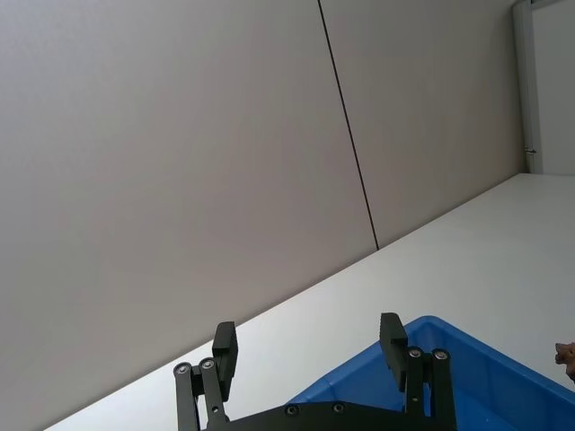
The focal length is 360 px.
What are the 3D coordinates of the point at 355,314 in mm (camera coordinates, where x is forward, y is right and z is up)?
(503, 94, -149)

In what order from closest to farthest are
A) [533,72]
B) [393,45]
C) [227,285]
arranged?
[227,285] < [393,45] < [533,72]

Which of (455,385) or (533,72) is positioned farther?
(533,72)

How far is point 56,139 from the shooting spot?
0.423 m

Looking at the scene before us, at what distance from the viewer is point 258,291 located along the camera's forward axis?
1.863ft

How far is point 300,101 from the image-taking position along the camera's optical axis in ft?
1.806

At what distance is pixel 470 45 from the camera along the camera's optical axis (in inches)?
26.24

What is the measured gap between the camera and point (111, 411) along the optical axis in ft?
1.468

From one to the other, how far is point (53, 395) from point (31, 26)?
17.88 inches

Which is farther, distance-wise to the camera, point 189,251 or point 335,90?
point 335,90

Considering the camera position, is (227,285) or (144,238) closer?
(144,238)

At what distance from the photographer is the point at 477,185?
74.9 centimetres

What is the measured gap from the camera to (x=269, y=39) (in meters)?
0.516

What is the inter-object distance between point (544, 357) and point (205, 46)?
546 mm

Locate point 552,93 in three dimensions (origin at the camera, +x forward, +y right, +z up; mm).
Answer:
(669, 504, 222)

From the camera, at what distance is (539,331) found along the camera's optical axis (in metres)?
0.392

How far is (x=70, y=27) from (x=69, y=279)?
30.7 centimetres

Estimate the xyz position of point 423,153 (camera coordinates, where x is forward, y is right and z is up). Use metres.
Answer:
(0.669, 0.255, 0.108)

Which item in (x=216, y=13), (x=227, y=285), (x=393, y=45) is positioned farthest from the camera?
(x=393, y=45)

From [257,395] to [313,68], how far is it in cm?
46.5

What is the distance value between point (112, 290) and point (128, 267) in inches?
1.44

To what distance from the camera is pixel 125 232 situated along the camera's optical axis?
470mm

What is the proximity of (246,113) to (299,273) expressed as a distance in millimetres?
272
